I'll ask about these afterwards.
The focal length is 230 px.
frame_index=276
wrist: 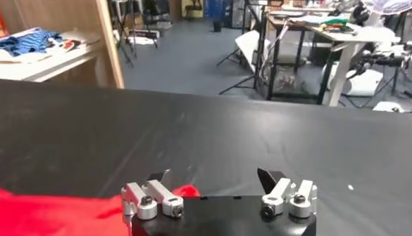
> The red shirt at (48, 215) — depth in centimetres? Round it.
28cm
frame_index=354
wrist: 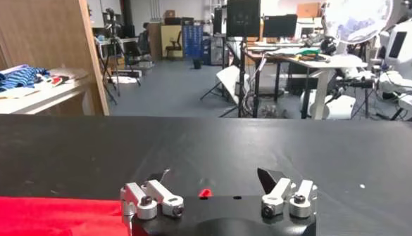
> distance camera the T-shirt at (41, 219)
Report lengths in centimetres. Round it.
27cm
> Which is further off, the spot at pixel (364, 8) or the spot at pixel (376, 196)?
the spot at pixel (364, 8)
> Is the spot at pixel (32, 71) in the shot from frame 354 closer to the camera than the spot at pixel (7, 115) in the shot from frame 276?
no
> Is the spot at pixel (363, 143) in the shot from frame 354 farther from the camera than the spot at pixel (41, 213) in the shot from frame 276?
yes
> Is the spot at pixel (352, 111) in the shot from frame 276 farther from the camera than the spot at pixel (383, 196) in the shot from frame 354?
yes
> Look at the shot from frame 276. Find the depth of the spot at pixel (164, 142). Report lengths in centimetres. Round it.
43cm
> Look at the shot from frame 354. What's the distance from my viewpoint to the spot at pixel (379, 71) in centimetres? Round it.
132cm
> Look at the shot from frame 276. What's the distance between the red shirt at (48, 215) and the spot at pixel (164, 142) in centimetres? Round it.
20cm
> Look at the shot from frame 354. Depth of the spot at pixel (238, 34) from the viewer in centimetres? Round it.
209cm
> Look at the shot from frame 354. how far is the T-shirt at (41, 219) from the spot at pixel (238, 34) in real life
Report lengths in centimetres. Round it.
208cm
